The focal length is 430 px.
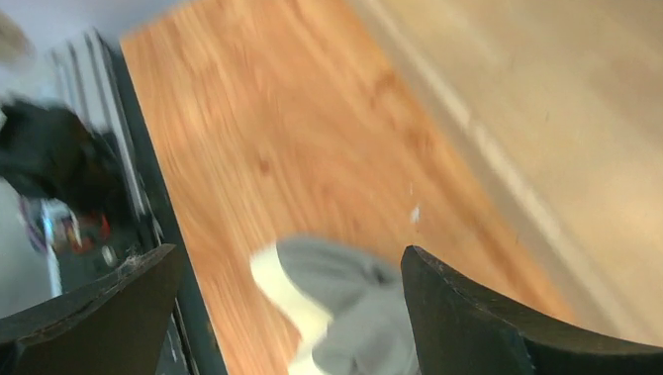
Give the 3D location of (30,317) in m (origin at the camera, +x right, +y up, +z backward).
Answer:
(-0.060, -0.026, -0.080)

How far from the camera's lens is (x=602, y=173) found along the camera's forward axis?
1.277ft

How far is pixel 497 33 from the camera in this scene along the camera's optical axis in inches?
18.97

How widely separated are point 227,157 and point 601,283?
1.236ft

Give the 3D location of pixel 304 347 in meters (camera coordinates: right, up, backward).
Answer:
(-0.023, -0.134, -0.349)

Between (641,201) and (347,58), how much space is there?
330mm

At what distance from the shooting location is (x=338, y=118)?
0.482 meters

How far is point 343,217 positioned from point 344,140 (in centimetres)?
9.1

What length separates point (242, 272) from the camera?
42.3cm

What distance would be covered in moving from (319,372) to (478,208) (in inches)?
8.25

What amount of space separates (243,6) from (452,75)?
320mm

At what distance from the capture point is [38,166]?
0.372m

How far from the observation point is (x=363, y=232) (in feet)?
1.364

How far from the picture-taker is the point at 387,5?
538 mm

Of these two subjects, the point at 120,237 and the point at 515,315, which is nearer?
the point at 515,315

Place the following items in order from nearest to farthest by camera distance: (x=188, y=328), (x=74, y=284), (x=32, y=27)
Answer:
(x=188, y=328)
(x=74, y=284)
(x=32, y=27)

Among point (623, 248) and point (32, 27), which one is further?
point (32, 27)

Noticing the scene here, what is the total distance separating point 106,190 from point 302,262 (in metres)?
0.252

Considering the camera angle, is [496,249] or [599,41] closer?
[496,249]

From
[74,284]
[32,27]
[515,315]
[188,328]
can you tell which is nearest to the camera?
[515,315]

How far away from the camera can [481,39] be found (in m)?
0.483

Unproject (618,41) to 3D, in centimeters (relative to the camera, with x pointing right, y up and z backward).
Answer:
(28.8, 14.7, -44.4)

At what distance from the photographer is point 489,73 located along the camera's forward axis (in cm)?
46.1
